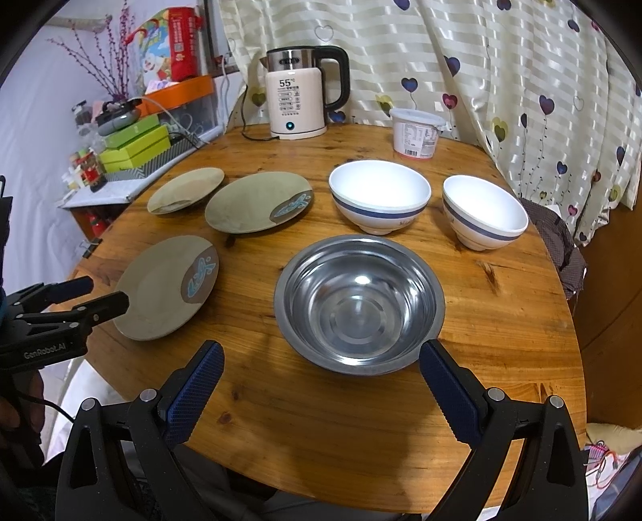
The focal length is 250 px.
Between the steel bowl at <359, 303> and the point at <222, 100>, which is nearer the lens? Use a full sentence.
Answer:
Of the point at <222, 100> and the steel bowl at <359, 303>, the lower depth value goes to the steel bowl at <359, 303>.
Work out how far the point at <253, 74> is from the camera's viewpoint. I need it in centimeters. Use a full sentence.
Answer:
Measured from the camera, the point at <253, 74> is 53.2 cm away.
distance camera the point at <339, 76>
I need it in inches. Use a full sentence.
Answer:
In this image, the depth of the point at <339, 76> is roughly 18.3 in.
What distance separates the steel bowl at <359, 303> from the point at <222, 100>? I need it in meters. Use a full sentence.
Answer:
Going straight from the steel bowl at <359, 303> to the point at <222, 100> covers 0.888 m.
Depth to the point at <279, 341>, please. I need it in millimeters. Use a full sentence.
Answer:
The camera sees the point at <279, 341> at a depth of 200 mm.
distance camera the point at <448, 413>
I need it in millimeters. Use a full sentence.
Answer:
The range from the camera to the point at <448, 413> is 73 mm.
